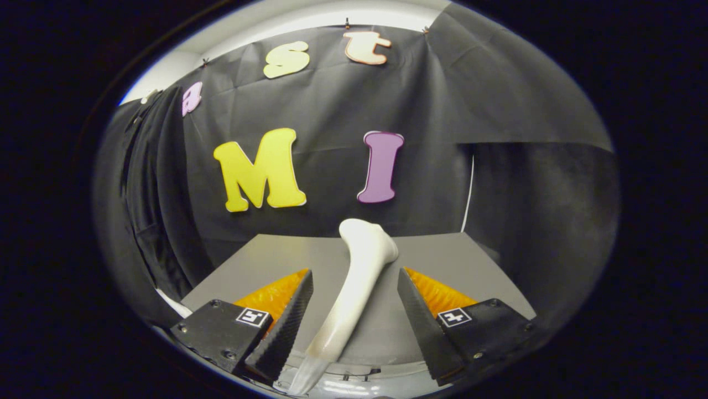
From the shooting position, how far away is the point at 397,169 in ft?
1.934

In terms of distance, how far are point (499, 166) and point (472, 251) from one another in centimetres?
30.0

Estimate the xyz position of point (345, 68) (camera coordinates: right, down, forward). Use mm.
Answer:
(-48, -551, 463)

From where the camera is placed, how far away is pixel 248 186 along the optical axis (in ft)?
1.899

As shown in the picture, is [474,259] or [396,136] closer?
[474,259]

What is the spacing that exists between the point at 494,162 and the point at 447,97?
28.8 cm

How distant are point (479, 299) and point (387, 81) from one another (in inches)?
27.88

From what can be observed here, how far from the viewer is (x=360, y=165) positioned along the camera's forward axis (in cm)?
58.1

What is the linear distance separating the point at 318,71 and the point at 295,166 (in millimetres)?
429

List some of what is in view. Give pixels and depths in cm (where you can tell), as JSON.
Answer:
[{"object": "grey table", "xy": [442, 255], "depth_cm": 27.0}, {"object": "dark garment", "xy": [149, 183]}, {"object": "garment steamer", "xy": [359, 277], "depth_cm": 18.7}, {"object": "small square black-and-white marker", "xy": [253, 317], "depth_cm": 5.8}]

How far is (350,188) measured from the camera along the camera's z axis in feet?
1.992

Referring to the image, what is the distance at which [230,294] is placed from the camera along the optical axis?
0.593 ft

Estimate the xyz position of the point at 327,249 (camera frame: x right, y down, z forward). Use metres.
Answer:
(-0.061, 0.104, 0.325)

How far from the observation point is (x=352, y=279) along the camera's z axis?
18.6 cm

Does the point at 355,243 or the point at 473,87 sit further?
the point at 473,87

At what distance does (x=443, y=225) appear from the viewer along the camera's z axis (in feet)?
1.962

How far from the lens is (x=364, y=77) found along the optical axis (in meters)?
0.476

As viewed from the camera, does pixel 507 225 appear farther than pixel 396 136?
No
